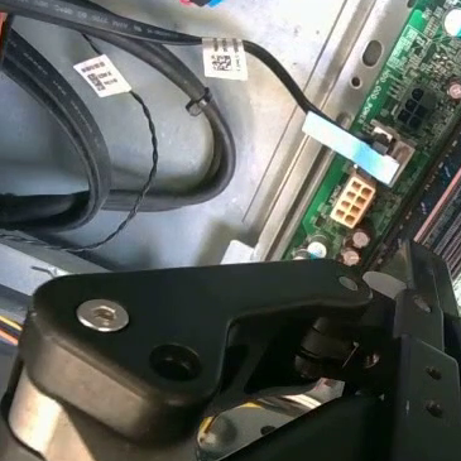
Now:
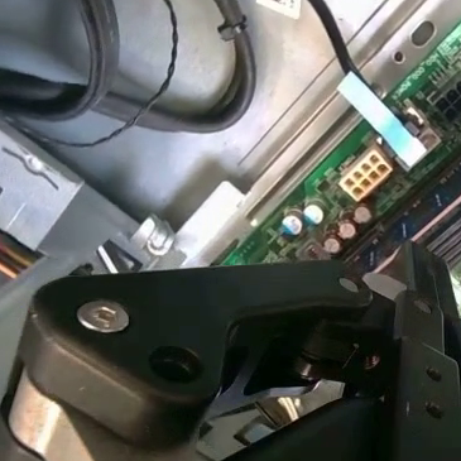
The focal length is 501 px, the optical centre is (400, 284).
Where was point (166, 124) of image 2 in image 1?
[168, 203]
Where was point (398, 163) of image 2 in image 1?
[379, 182]
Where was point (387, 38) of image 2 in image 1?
[340, 68]
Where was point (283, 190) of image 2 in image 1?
[287, 234]
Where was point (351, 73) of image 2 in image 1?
[311, 113]
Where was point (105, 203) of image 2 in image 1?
hidden
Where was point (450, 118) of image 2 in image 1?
[415, 126]
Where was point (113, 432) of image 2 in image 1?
on the gripper
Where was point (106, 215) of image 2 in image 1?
hidden
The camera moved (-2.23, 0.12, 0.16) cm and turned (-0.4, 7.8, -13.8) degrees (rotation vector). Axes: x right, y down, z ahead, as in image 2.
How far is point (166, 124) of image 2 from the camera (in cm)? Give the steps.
In image 1: (168, 203)
Lens distortion: small
Corrected for the turn = (168, 203) rotated by (0.4, -7.8, 13.8) degrees = (109, 128)
Shift in x = 109 - 166 = -57 px
Pixels from centre = 109 - 400 = -291 px
Depth = (focal length * move right - pixels from centre * move ahead) / shift = (501 * (-2.23) - (-291) * 0.16) / (-57) = (-1117.23 - (-46.56)) / (-57) = -1070.67 / (-57) = 18.8 cm
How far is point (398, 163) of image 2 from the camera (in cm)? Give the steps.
In image 1: (379, 182)
Lens distortion: small
Corrected for the turn = (379, 182) rotated by (0.4, -7.8, 13.8) degrees = (336, 167)
Shift in x = 336 - 398 = -62 px
Pixels from centre = 336 - 400 = -64 px
Depth = (focal length * move right - pixels from centre * move ahead) / shift = (501 * (-2.23) - (-64) * 0.16) / (-62) = (-1117.23 - (-10.24)) / (-62) = -1106.99 / (-62) = 17.9 cm
